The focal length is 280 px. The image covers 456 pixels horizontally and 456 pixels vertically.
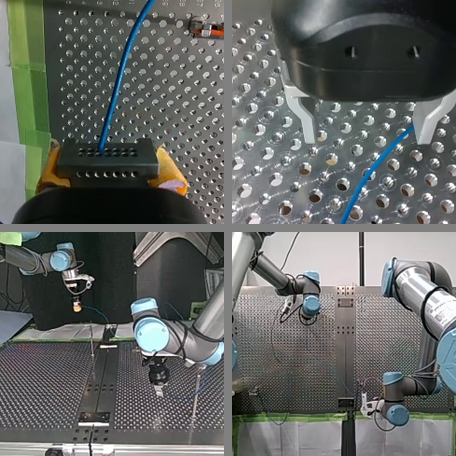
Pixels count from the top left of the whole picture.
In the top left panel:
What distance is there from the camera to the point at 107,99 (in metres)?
0.391

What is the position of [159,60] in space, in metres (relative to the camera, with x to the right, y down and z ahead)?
(0.061, -0.067, 0.366)

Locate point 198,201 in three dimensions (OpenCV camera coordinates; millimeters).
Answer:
(128, 134, 420)

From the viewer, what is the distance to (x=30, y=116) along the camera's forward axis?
1.365ft

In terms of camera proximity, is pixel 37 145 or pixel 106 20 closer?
pixel 106 20

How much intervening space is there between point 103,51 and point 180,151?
177 mm

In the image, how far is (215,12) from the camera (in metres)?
0.339

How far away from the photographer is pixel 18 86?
0.404m

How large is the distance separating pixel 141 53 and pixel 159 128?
10.6cm

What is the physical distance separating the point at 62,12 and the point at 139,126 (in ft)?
0.604

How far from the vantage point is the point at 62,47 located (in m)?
0.378

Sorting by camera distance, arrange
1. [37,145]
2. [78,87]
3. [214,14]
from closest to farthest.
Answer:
1. [214,14]
2. [78,87]
3. [37,145]

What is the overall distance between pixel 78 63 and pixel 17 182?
0.228m

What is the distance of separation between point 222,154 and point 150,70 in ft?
0.504

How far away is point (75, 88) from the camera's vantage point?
0.393 meters

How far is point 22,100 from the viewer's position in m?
0.410

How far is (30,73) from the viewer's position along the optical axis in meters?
0.395

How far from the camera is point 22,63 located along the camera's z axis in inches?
15.43

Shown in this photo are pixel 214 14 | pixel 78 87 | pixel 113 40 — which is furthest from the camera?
pixel 78 87

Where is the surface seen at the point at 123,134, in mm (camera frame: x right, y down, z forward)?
(17, 33, 404)

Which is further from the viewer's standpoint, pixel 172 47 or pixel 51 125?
pixel 51 125

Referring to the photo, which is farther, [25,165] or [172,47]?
[25,165]

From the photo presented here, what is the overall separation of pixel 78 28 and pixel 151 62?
4.14 inches
